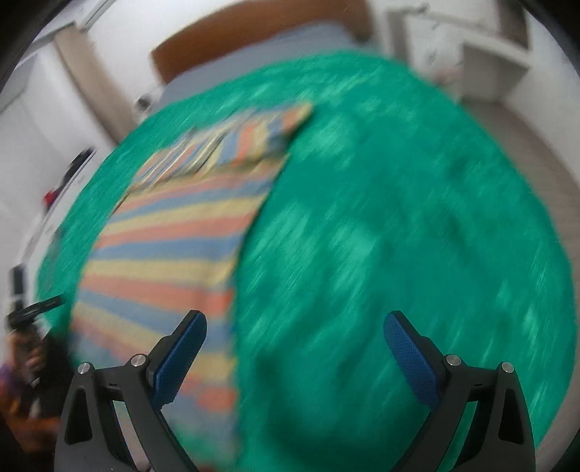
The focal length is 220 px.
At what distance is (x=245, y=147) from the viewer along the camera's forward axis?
12.19 inches

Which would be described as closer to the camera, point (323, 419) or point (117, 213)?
point (323, 419)

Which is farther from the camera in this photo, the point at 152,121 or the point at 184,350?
the point at 152,121

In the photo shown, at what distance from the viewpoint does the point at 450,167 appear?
18.7cm

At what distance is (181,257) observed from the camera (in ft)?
0.709

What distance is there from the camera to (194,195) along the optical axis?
0.910 feet

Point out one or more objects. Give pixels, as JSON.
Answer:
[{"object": "wooden headboard", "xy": [253, 39]}]

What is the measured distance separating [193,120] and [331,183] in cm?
56.2

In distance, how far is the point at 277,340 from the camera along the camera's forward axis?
5.99 inches

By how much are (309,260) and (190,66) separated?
212.9 centimetres

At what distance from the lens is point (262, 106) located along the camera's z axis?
41.4 cm

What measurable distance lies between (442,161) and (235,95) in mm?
640

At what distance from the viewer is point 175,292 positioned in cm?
19.3

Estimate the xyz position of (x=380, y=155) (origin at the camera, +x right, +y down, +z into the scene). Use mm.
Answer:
(100, -105, 227)

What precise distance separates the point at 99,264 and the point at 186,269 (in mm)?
219

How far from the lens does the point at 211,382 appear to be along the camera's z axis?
0.143 metres

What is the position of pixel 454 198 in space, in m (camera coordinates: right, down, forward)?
(0.151, -0.046, 0.166)

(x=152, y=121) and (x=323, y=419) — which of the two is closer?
(x=323, y=419)
